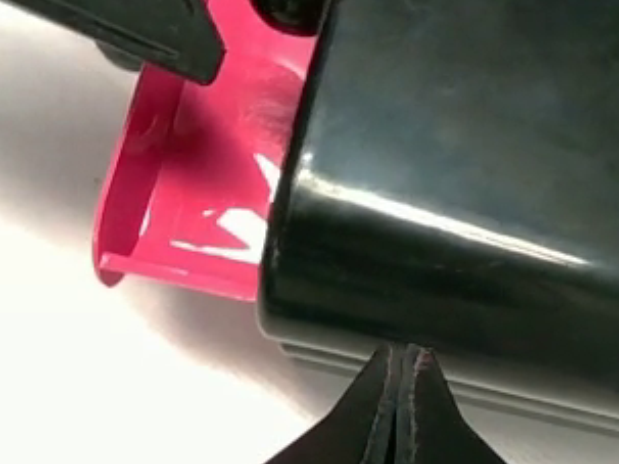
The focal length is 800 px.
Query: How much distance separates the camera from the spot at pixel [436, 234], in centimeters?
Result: 17.8 centimeters
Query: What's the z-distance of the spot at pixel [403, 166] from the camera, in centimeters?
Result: 18.2 centimeters
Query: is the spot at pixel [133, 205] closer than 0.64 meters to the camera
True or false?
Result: true
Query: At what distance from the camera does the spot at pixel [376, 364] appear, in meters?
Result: 0.136 meters
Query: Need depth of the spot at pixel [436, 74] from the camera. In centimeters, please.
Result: 18.7 centimeters
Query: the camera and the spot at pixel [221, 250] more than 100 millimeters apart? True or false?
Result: true
